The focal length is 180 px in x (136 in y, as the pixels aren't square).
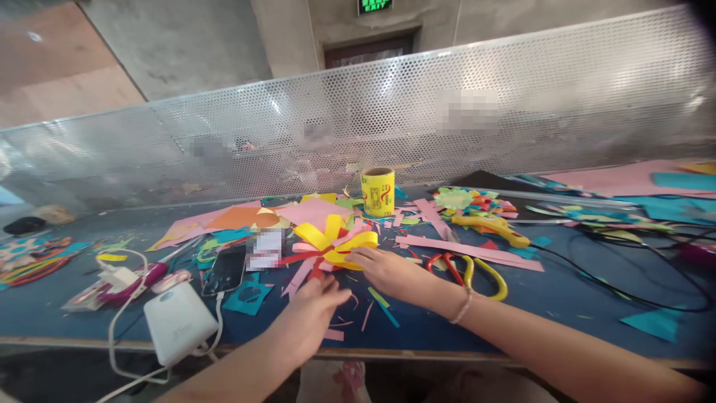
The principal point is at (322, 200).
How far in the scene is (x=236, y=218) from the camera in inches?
24.61

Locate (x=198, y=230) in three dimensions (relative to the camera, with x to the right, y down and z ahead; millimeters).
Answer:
(-410, 131, 581)

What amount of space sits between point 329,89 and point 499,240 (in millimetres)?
3159

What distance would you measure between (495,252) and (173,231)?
90.1 cm

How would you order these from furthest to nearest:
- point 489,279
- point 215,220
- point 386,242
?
point 215,220, point 386,242, point 489,279

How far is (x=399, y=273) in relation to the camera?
0.750ft

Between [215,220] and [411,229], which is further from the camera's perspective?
[215,220]

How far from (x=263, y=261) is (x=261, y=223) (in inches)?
7.99

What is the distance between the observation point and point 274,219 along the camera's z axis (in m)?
0.57

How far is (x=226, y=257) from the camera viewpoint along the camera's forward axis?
42.1cm

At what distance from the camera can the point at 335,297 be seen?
220 millimetres

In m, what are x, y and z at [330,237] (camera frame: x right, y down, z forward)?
(0.019, 0.111, 0.402)

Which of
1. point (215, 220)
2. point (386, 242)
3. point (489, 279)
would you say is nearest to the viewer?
point (489, 279)

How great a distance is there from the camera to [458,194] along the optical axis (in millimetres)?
489

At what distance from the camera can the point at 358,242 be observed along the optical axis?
34.4 cm

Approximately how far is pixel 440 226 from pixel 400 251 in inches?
5.90

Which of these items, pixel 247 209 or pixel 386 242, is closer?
pixel 386 242

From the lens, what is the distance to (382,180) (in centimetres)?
43.5

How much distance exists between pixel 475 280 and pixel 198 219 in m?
0.83

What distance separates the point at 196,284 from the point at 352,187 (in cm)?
66.0

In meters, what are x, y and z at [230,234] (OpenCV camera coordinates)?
(-0.277, 0.133, 0.528)

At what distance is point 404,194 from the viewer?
62.2 cm

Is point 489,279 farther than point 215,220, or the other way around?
point 215,220
